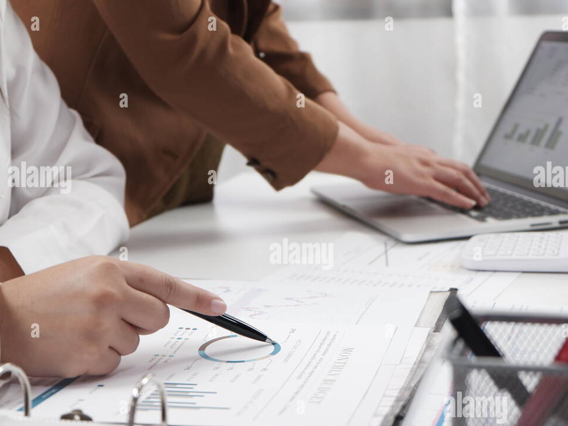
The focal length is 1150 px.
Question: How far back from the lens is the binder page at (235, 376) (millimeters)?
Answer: 763mm

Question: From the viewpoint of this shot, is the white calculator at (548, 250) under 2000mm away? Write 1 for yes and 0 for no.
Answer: 1

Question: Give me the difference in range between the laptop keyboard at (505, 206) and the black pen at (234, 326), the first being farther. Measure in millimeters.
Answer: 373mm

